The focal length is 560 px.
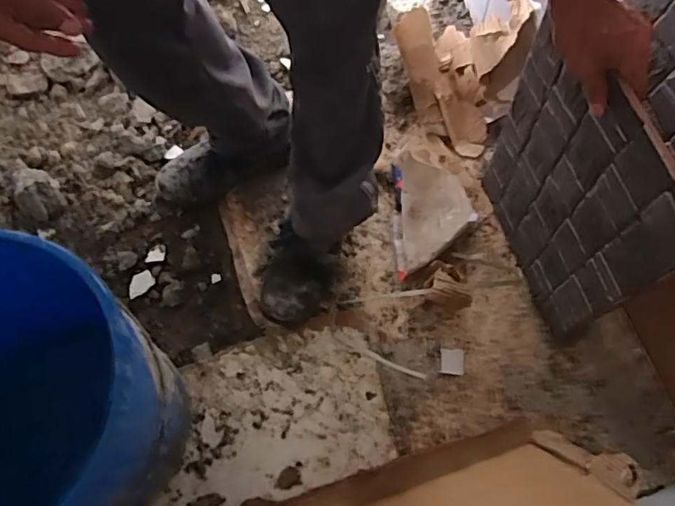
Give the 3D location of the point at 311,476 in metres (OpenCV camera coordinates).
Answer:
(-0.037, 0.326, 0.822)

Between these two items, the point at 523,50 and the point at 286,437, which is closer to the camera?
the point at 286,437

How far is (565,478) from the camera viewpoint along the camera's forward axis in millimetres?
704

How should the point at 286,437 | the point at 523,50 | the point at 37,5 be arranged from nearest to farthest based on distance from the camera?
the point at 37,5, the point at 286,437, the point at 523,50

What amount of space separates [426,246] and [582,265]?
29.0 centimetres

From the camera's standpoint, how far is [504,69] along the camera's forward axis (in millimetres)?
966

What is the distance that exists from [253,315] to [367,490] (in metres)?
0.32

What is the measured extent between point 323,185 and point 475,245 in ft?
1.02

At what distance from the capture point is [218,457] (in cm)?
84.0

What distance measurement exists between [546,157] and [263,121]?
41.9 centimetres

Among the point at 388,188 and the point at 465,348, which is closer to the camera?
the point at 465,348

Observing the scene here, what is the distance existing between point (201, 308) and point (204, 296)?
0.069 feet

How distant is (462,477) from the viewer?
768mm

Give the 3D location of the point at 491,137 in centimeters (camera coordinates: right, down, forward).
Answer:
(28.6, -21.2, 102.3)

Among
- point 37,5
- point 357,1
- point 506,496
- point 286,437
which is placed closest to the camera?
point 37,5

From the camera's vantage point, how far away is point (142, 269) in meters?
0.95

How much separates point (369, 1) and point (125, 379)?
464 millimetres

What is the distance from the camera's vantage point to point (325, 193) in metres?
0.80

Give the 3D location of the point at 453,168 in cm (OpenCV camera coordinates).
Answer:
(20.8, -15.1, 99.4)

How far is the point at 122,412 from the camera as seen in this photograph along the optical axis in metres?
0.54

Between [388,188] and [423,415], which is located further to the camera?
[388,188]

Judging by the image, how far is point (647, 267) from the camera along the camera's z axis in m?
0.56

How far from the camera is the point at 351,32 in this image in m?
0.62
